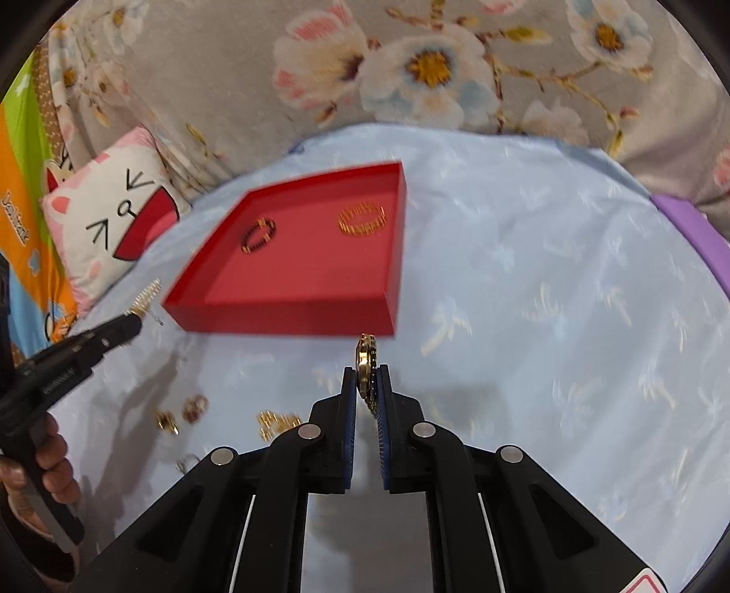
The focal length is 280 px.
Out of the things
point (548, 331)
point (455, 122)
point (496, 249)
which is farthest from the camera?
point (455, 122)

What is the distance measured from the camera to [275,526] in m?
0.04

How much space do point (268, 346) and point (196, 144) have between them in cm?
53.4

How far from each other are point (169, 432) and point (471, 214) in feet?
1.28

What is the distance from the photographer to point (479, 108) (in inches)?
13.73

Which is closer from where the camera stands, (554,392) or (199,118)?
(554,392)

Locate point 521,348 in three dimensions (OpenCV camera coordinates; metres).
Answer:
(0.115, 0.031, 0.187)

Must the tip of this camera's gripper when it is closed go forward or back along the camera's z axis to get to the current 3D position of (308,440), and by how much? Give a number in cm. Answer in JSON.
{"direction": "back", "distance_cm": 5.5}

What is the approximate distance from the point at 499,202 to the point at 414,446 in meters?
0.32

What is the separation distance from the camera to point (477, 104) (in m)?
0.34

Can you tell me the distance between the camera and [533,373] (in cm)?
17.1

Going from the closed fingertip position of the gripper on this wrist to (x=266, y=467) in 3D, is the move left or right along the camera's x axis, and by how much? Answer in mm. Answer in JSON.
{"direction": "left", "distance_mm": 27}

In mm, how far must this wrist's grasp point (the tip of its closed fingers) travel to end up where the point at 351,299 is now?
75

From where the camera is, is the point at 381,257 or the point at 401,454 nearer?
the point at 401,454

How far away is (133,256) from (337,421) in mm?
628

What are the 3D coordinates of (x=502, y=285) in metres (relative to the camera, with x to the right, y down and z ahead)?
(0.120, -0.019, 0.231)

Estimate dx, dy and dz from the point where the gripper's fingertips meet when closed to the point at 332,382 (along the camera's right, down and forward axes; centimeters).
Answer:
(-2.7, 2.0, 7.6)

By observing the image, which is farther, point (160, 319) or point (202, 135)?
point (202, 135)

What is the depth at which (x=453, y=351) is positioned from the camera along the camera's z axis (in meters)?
0.20

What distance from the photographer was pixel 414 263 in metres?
0.27

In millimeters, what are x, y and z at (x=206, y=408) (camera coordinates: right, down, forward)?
(-139, 88, 206)

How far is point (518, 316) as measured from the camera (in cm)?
20.6

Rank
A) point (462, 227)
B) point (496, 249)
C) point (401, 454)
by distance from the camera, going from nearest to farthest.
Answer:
point (401, 454) < point (496, 249) < point (462, 227)

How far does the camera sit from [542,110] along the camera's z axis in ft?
1.01

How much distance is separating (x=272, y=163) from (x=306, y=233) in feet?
0.92

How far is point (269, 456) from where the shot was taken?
0.217 feet

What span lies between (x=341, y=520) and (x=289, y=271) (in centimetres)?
25.0
